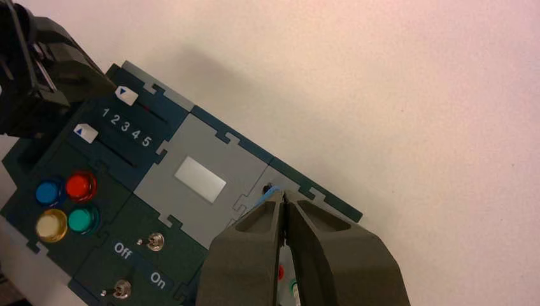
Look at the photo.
[request] Need depth of pixel <419, 116> from the camera.
[reply] Pixel <419, 116> sits about 34.8 cm away.
[request] Estimate how far pixel <414, 15> lies from pixel <71, 140> in the physical scene.
[reply] About 45.7 cm.
[request] i need the depth for pixel <41, 174>
[reply] 27.9 cm, roughly.
[request] quick q: pixel <151, 291> farther from cam than pixel <414, 15>?
[reply] Nope.
[request] Checking: how far is pixel <232, 104> from my camera right now?
[reply] The depth is 36.7 cm.
[request] At what distance from the camera does pixel <71, 140> appear?
[reply] Around 28.2 cm.
[request] What's the as-the-crow-flies distance from pixel <41, 174> to pixel <120, 153>?
[reply] The distance is about 8.7 cm.
